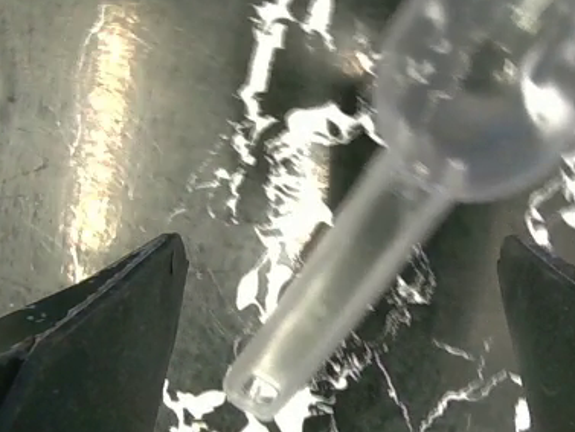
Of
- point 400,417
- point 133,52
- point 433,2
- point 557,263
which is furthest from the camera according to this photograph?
point 400,417

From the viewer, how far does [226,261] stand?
229 millimetres

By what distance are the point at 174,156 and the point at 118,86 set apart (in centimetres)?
3.2

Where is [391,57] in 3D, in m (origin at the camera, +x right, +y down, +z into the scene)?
(0.035, -0.054, 0.197)

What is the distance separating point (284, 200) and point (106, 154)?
2.66 inches

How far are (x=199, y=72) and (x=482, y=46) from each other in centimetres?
9.8

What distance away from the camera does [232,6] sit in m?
0.201

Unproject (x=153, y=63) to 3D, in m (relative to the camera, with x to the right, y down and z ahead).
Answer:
(-0.047, -0.054, 0.211)

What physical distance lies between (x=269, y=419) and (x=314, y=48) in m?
0.146

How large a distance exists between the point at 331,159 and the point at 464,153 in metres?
0.046

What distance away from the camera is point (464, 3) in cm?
18.7

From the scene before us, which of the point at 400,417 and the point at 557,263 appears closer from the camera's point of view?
the point at 557,263

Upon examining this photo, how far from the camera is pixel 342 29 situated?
0.197 meters

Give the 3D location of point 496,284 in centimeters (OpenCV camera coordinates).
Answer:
(7.6, 2.5, 21.4)

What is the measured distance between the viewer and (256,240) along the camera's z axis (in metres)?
0.224

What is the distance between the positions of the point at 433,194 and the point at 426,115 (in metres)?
0.028

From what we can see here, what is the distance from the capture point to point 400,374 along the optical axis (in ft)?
0.758

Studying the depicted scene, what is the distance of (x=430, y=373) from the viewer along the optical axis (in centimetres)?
22.9

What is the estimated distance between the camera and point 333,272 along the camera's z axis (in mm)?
223

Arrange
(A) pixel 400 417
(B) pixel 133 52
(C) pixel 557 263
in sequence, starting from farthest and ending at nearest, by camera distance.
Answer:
(A) pixel 400 417
(B) pixel 133 52
(C) pixel 557 263

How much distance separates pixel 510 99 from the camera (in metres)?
0.193

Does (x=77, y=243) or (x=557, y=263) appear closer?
(x=557, y=263)
